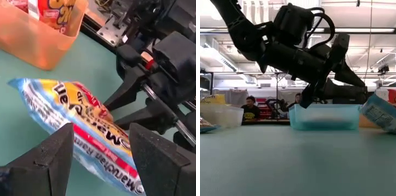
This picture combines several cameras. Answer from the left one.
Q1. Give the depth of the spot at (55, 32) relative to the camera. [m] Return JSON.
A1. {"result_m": 0.209}

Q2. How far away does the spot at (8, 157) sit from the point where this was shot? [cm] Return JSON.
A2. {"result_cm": 15.3}

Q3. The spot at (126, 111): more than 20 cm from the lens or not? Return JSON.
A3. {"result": true}

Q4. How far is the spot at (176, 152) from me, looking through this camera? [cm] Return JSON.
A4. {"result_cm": 6.9}

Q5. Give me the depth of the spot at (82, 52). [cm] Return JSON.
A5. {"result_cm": 33.4}

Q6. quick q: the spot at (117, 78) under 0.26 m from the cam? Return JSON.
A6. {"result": false}

